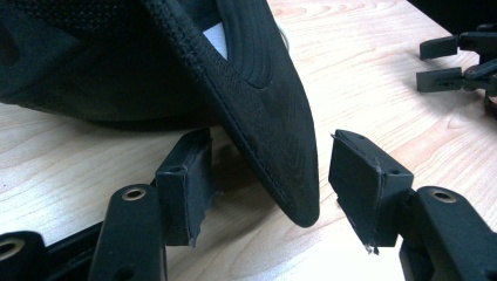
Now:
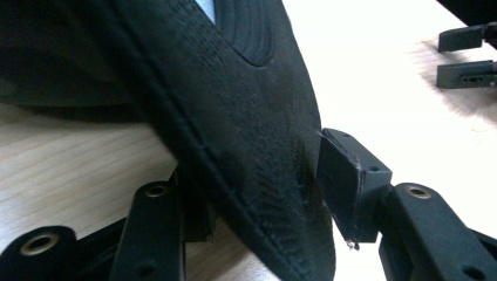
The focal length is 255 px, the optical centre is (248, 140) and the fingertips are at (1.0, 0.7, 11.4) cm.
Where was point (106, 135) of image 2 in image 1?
[152, 140]
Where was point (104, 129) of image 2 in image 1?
[150, 135]
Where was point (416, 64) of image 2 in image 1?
[398, 72]
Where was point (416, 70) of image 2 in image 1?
[398, 77]
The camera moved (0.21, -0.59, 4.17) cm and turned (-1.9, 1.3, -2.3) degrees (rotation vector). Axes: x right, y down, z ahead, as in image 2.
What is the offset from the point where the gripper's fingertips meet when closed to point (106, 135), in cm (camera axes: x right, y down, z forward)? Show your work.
Match in image 1: (152, 140)
Lens distortion: small
Without the rotation = (152, 140) rotated by (1.9, -1.3, 2.3) degrees = (146, 127)
Shift in x = 146 - 106 = 40 px
Pixels from centre = 146 - 248 = -102 px
Depth = (focal length * move right - pixels from centre * move ahead) / shift = (255 * 0.21 - (-102) * 4.17) / 40 = (53.55 - (-425.34)) / 40 = 478.89 / 40 = 12.0 cm
Right of the camera = (x - centre x) * depth / focal length = (106 - 248) * 12.0 / 255 = -6.7 cm
Down from the camera = (y - centre y) * depth / focal length = (135 - 140) * 12.0 / 255 = -0.2 cm
From the fingertips = (right, down, depth) - fingertips = (-6.7, -0.2, 12.0) - (1.0, 0.7, 11.4) = (-7.7, -0.9, 0.6) cm
Between the fingers? no
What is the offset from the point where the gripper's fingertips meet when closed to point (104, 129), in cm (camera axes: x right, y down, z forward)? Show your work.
Match in image 1: (150, 135)
Lens distortion: small
Without the rotation = (150, 135) rotated by (1.9, -1.3, 2.3) degrees = (144, 122)
Shift in x = 144 - 104 = 40 px
Pixels from centre = 144 - 248 = -104 px
Depth = (focal length * move right - pixels from centre * move ahead) / shift = (255 * 0.21 - (-104) * 4.17) / 40 = (53.55 - (-433.68)) / 40 = 487.23 / 40 = 12.2 cm
Right of the camera = (x - centre x) * depth / focal length = (104 - 248) * 12.2 / 255 = -6.9 cm
Down from the camera = (y - centre y) * depth / focal length = (129 - 140) * 12.2 / 255 = -0.5 cm
From the fingertips = (right, down, depth) - fingertips = (-6.9, -0.5, 12.2) - (1.0, 0.7, 11.4) = (-7.9, -1.2, 0.8) cm
Between the fingers? no
